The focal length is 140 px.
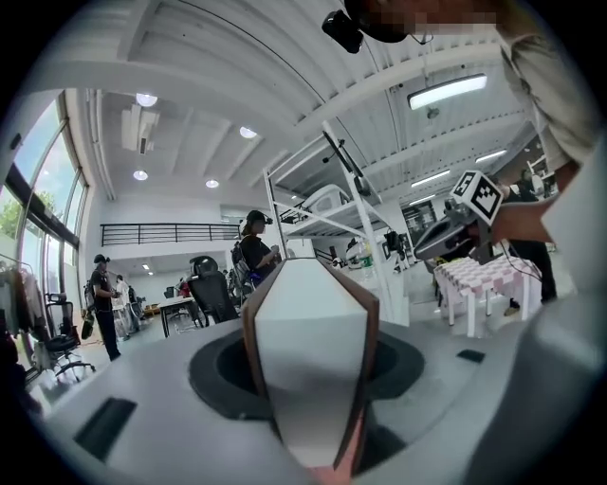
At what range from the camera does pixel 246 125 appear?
111.1 centimetres

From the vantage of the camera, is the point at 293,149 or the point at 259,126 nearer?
the point at 259,126

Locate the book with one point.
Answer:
(312, 346)

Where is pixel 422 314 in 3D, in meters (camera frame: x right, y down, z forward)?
(1.692, 1.043, 1.631)

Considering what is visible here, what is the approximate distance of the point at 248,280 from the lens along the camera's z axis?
1.359 meters

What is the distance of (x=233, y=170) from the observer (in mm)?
5031

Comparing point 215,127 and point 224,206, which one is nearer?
point 215,127

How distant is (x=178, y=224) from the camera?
14.054 feet

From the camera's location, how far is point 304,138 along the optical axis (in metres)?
1.591

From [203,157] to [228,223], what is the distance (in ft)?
9.497

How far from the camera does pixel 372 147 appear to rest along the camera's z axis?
216.4cm

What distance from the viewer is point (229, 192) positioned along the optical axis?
5.971m

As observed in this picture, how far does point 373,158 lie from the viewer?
8.271 ft

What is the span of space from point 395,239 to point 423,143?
216.1 cm

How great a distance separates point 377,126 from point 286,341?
266.6cm

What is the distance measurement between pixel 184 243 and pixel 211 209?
188.8 cm

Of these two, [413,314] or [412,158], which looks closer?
[413,314]

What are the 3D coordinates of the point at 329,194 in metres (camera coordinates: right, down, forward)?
(0.156, -0.337, 0.941)
